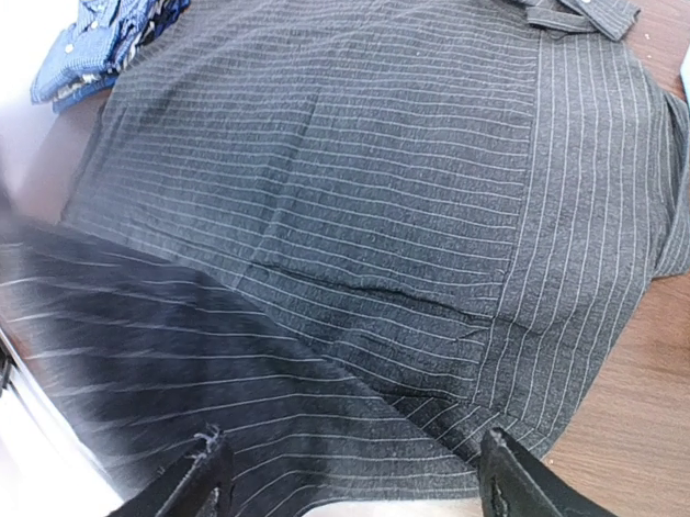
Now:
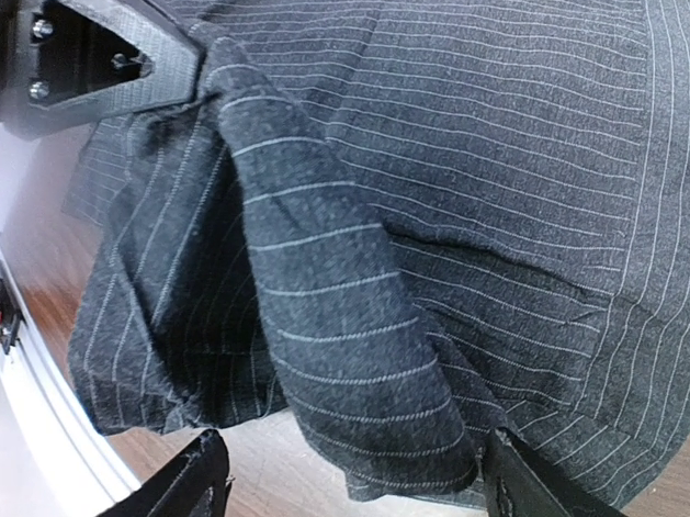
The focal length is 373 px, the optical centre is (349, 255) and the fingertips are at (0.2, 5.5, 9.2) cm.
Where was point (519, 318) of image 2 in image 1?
[422, 338]
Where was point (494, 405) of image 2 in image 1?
[410, 402]
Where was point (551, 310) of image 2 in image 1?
[445, 331]
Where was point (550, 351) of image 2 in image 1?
[445, 361]
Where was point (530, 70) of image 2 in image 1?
[434, 146]
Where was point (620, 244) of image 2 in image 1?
[499, 279]
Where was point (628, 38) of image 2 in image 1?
[516, 111]
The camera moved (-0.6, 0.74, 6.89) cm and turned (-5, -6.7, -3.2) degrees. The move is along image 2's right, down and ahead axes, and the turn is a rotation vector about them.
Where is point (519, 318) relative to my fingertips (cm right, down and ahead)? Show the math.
Match in image 1: (422, 338)
Lens distortion: too large to triangulate
Estimated depth: about 15.0 cm
Right of the camera: about 7.4 cm
Down from the camera: about 2.8 cm
From the fingertips = (right, down, depth) - fingertips = (7.4, 2.8, 15.0) - (0.2, 5.5, 9.2) = (7.2, -2.7, 5.8) cm
Between the fingers? no
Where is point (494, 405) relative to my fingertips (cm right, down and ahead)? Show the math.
Match in image 1: (410, 402)
Lens distortion: too large to triangulate
Estimated depth: about 14.0 cm
Right of the camera: about 6.1 cm
Down from the camera: about 6.3 cm
From the fingertips = (right, down, depth) - fingertips = (6.1, 6.3, 14.0) - (0.2, 5.5, 9.2) = (5.9, 0.8, 4.8) cm
Between the fingers? no
